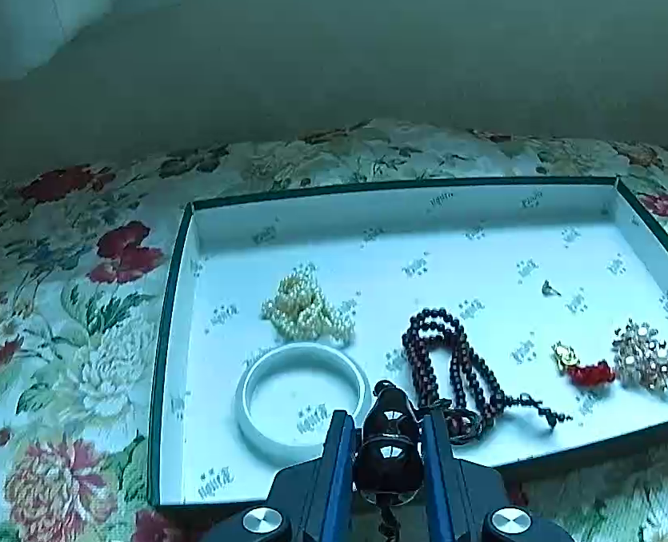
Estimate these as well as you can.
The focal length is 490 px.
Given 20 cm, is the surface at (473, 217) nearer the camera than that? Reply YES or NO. NO
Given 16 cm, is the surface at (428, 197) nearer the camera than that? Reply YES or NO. NO
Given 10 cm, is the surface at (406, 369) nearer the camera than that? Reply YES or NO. NO
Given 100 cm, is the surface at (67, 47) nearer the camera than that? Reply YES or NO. YES
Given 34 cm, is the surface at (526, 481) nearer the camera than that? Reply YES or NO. YES
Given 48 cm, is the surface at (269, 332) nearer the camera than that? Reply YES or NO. YES
